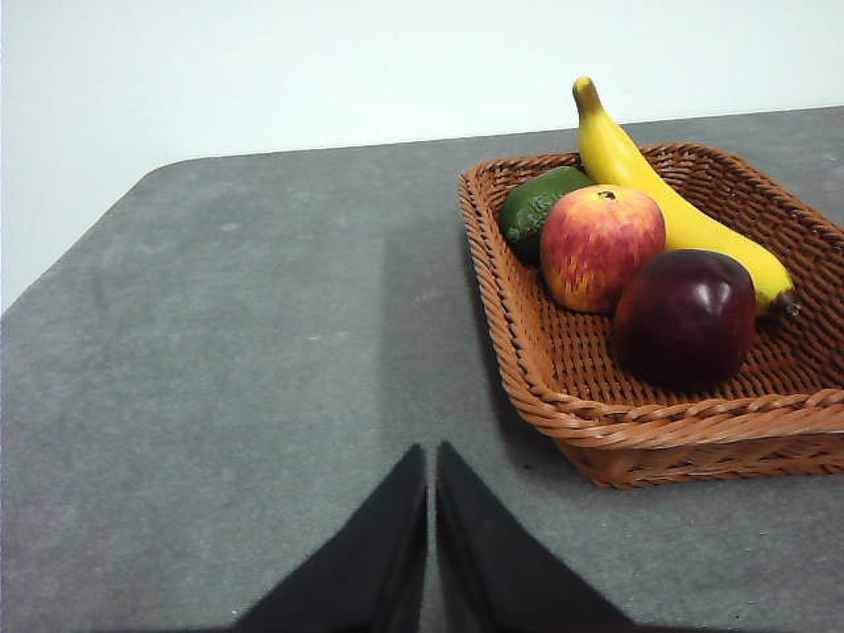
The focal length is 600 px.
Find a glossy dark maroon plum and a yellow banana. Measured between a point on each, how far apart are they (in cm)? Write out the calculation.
Glossy dark maroon plum: at (683, 323), depth ≈ 26.5 cm
Yellow banana: at (613, 161), depth ≈ 39.3 cm
Gap across the image ≈ 10.5 cm
Depth gap = 39.3 − 26.5 = 12.8 cm
Straight-line distance = √(gap across the image² + depth gap²) = √(10.5² + 12.8²) = 16.6 cm
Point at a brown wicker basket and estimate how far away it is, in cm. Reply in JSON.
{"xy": [628, 431], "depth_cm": 20.7}
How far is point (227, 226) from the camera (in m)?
0.528
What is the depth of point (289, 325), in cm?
38.4
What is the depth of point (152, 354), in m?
0.367
